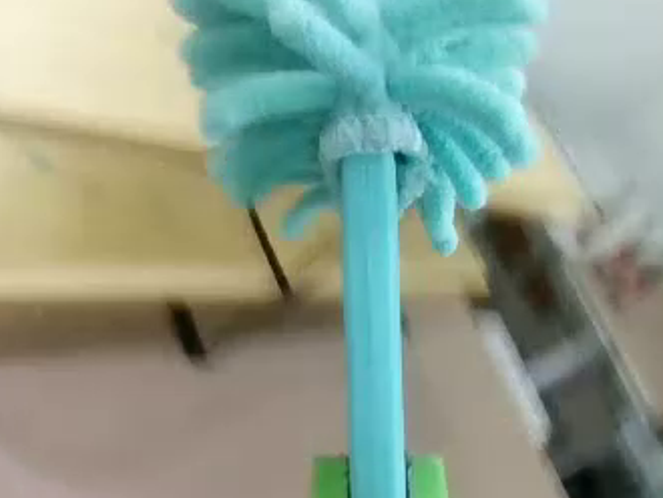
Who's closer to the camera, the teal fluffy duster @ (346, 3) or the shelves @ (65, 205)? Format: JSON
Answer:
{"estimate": "teal fluffy duster"}
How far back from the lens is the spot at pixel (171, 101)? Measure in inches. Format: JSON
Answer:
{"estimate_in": 17.6}
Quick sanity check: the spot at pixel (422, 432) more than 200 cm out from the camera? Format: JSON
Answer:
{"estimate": false}
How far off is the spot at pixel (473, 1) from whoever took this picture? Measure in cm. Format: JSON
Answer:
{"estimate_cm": 12.7}
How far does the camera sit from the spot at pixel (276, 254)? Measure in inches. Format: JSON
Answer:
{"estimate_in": 28.7}
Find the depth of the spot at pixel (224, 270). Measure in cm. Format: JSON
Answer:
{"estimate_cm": 66.2}
